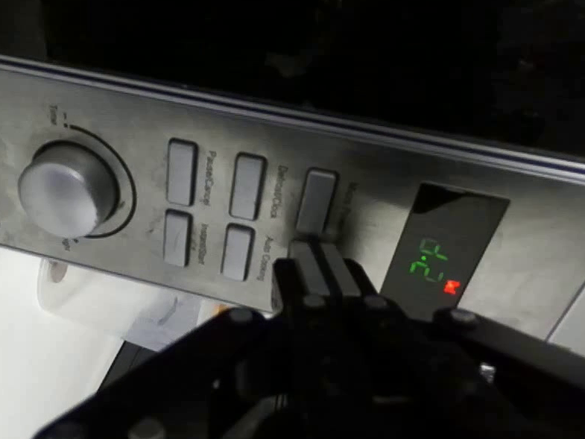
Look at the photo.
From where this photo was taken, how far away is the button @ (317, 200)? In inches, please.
About 6.5 inches.

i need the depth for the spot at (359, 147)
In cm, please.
Close to 15.5 centimetres.

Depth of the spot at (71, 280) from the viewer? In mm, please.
I'd say 414 millimetres.

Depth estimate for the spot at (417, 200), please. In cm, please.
I'd say 16.1 centimetres.

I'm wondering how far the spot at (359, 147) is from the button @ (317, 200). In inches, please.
approx 0.8 inches

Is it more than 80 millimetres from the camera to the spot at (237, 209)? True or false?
True

